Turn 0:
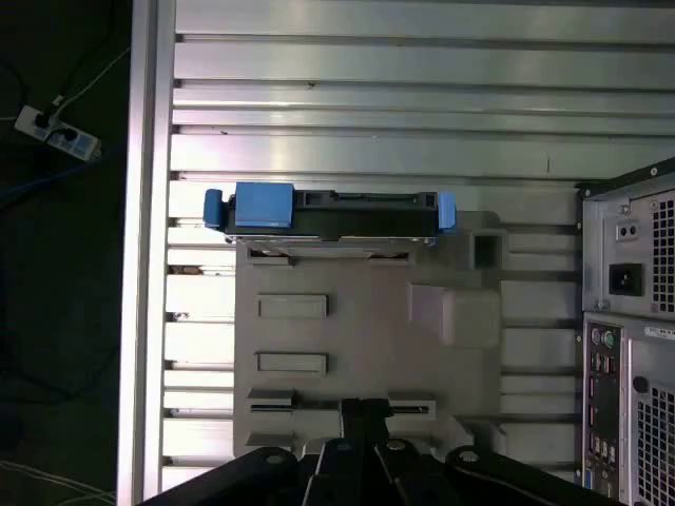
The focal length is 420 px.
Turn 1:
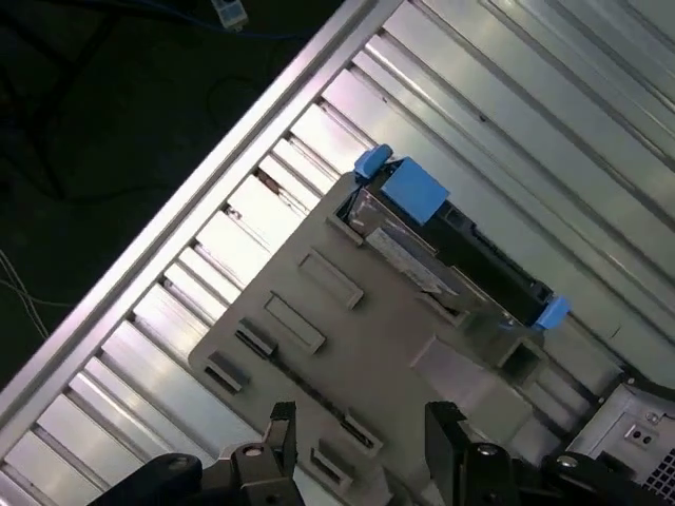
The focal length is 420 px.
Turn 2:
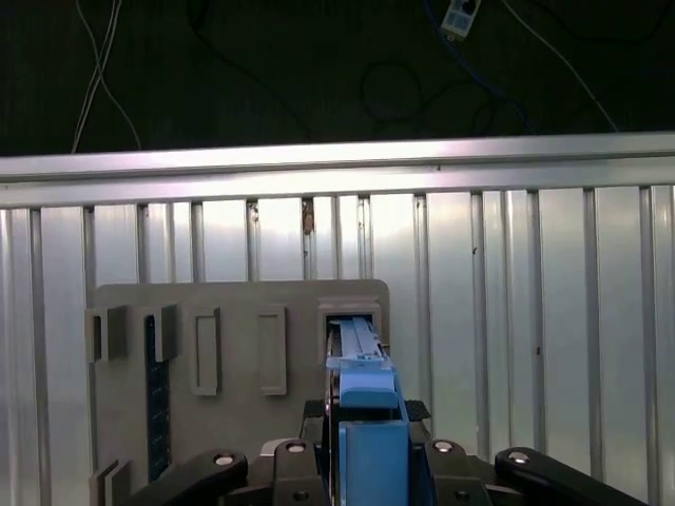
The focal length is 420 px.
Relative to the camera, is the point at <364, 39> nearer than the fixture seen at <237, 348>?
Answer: no
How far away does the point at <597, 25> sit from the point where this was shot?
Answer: 43.5 inches
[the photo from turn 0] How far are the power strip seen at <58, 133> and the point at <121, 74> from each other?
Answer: 9.5 inches
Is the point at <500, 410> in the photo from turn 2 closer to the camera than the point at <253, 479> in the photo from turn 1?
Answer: no
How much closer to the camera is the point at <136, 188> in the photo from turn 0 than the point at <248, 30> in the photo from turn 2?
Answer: 30.8 inches
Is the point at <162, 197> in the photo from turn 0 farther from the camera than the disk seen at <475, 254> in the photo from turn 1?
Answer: yes
